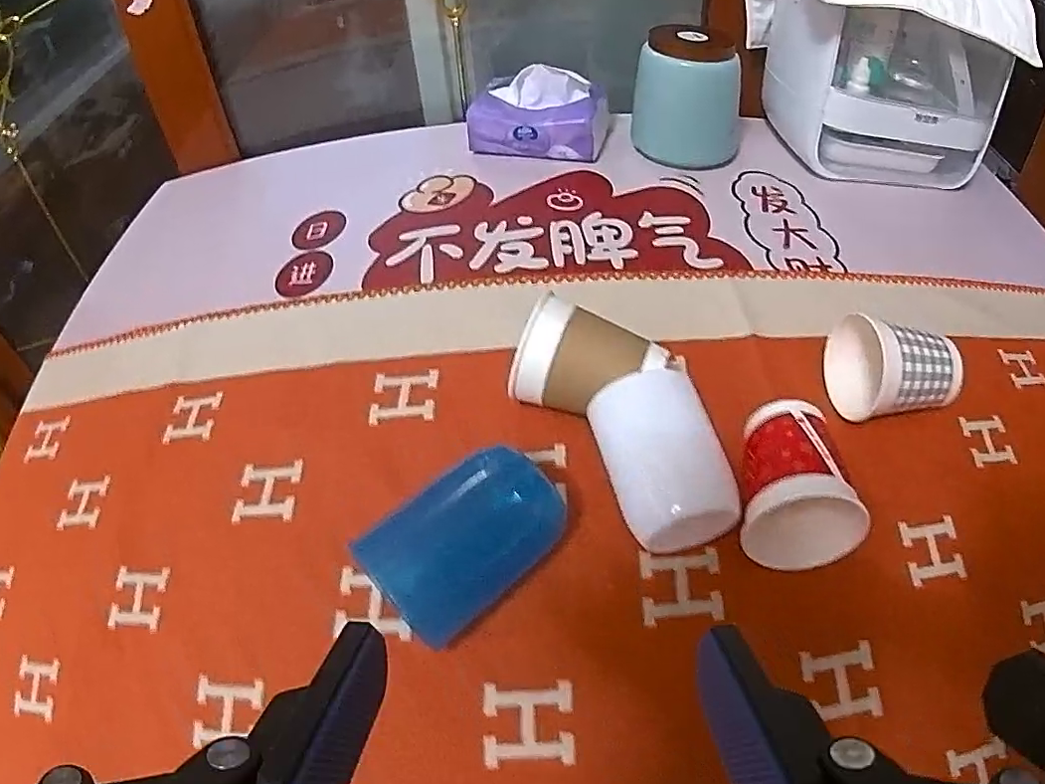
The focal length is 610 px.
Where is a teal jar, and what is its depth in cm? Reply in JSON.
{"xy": [689, 73], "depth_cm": 48.1}
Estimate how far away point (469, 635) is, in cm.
32.9
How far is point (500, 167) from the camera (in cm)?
58.3
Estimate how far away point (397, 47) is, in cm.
59.7
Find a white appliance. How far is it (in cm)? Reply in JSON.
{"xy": [894, 37], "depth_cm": 42.9}
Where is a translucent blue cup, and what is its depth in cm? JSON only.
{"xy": [451, 548], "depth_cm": 30.3}
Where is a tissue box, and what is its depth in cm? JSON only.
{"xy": [568, 131], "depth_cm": 55.5}
